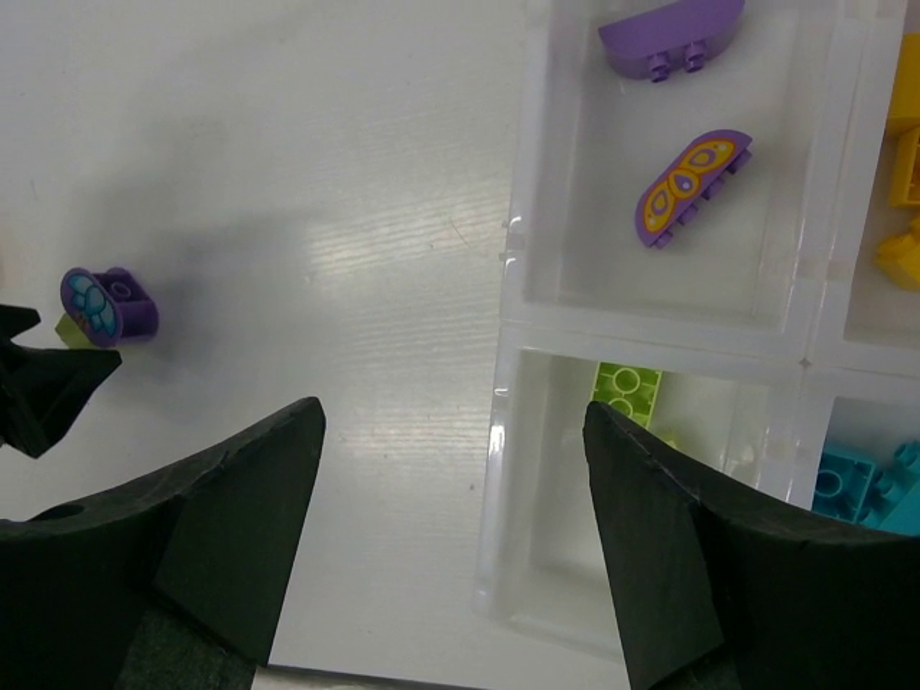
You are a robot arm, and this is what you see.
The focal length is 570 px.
distance left right from fingers to the containers at [509, 360]?
(A) right by 2.1 cm
(B) left by 2.1 cm
A

